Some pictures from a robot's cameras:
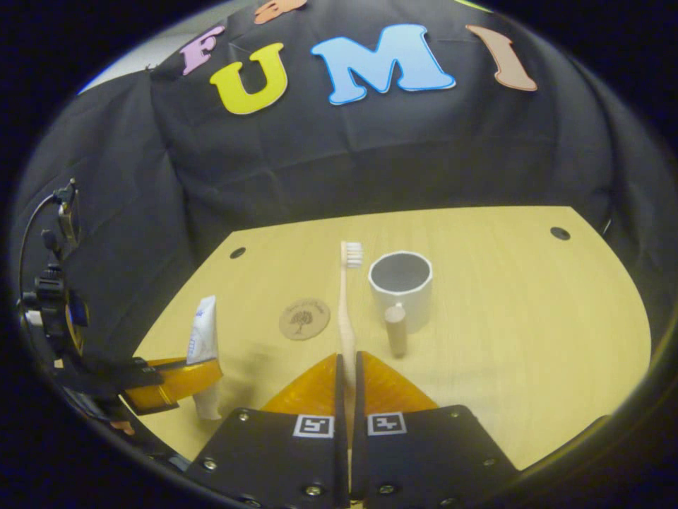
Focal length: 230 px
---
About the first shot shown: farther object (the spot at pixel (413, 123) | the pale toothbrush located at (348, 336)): The spot at pixel (413, 123)
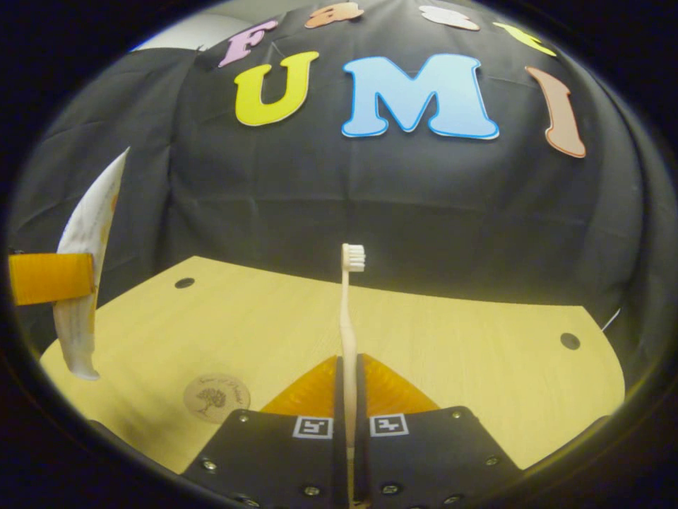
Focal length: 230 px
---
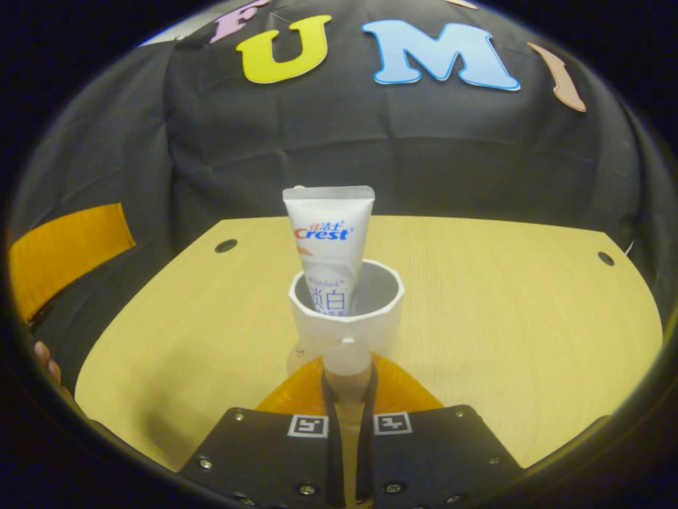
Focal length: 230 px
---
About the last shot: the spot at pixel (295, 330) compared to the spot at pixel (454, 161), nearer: The spot at pixel (295, 330)
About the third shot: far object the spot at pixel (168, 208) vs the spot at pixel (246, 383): The spot at pixel (168, 208)
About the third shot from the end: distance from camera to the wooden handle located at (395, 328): 0.208 meters
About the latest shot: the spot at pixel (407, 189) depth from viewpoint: 0.536 meters
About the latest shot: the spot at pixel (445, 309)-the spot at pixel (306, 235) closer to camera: The spot at pixel (306, 235)
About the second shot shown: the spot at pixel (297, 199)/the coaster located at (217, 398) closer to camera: The coaster located at (217, 398)
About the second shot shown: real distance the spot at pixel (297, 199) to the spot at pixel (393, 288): 0.365 meters
